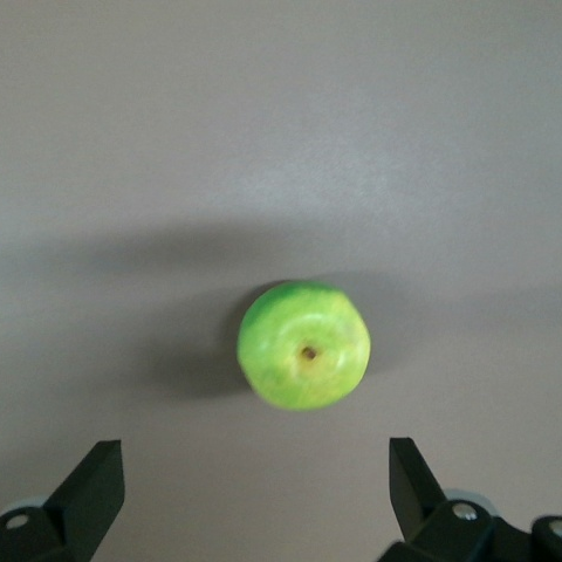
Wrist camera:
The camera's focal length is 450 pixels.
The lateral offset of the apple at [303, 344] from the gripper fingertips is 2.2 cm to the right.
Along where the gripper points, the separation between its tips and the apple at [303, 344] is 10.5 cm.
